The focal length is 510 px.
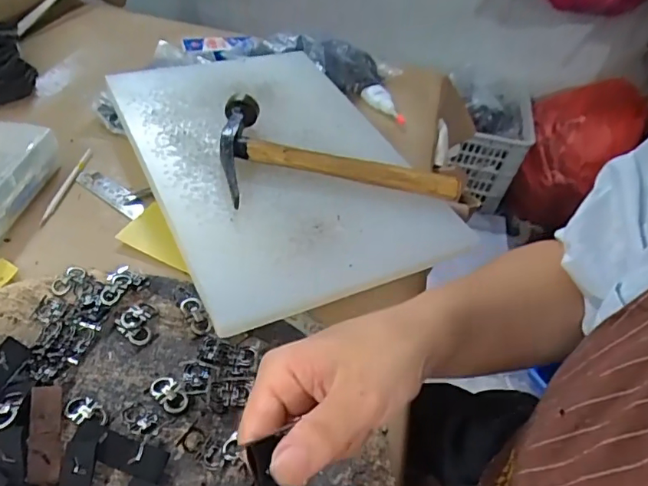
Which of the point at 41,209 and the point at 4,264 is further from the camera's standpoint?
the point at 41,209

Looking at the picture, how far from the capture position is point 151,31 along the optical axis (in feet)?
2.979

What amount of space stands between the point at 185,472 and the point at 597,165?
1.539 metres

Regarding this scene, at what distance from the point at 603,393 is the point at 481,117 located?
161.9cm

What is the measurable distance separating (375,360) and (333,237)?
213 millimetres

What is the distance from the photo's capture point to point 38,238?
1.482 ft

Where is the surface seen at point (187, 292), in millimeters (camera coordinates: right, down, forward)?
(-110, 40, 401)

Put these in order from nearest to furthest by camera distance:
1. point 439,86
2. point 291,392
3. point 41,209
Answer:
point 291,392, point 41,209, point 439,86

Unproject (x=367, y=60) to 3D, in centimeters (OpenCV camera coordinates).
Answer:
(6.0, -25.6, 72.0)

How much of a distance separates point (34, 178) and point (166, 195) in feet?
0.490

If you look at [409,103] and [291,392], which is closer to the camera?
[291,392]

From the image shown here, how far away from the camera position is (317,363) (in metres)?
0.251

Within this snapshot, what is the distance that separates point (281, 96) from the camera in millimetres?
616

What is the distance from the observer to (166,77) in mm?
593

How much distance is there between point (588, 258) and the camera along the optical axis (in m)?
0.353

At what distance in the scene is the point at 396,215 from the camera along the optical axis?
489mm

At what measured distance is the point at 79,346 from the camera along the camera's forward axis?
357mm

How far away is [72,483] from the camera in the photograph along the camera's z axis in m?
0.285

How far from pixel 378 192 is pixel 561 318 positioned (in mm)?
198

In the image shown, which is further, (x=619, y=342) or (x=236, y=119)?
(x=236, y=119)

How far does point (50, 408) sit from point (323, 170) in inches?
12.17

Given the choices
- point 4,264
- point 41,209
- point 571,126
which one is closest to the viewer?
point 4,264

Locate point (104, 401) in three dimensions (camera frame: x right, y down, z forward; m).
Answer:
(-0.149, 0.108, 0.334)
